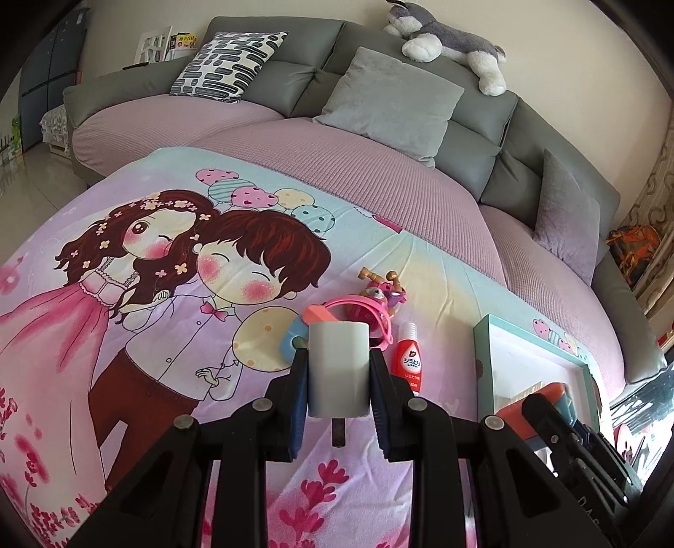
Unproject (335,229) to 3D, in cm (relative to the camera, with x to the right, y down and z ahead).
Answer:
(-0.1, -7.8, 32.6)

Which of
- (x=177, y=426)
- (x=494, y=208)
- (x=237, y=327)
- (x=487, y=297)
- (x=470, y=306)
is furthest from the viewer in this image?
(x=494, y=208)

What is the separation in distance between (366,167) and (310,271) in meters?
0.36

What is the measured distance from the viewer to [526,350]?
0.29 m

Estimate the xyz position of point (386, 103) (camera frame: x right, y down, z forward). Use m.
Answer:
(0.154, -0.566, 0.627)

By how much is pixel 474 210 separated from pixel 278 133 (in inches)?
22.06

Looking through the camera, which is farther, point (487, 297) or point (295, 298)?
point (487, 297)

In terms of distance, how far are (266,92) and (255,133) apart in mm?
480

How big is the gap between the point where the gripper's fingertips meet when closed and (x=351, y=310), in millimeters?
107

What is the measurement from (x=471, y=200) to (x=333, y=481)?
0.83 metres

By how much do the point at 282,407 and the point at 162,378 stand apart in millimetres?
139

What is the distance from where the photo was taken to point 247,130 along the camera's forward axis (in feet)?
1.69

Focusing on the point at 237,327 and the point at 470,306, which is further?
the point at 470,306

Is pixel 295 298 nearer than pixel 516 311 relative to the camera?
Yes

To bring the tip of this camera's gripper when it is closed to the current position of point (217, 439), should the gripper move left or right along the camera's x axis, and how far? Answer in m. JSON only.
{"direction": "left", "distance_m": 0.037}

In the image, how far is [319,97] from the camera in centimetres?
77.2

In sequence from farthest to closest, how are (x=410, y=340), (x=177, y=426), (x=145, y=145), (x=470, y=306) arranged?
(x=145, y=145) > (x=470, y=306) > (x=410, y=340) > (x=177, y=426)

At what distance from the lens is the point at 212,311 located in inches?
8.18

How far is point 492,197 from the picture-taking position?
0.80 meters

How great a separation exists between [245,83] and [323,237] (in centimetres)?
87.4

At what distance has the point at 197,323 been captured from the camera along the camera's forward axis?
196 mm

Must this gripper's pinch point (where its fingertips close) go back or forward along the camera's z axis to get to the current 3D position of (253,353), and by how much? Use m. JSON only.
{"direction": "forward", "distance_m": 0.067}

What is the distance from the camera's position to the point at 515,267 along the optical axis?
20.18 inches

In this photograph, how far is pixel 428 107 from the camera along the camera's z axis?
63.3 centimetres

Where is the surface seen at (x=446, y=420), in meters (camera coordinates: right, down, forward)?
(0.034, 0.040, 0.068)

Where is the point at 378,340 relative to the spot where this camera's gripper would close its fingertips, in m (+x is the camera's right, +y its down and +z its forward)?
(0.036, 0.007, 0.082)

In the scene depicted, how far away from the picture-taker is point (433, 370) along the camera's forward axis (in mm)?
235
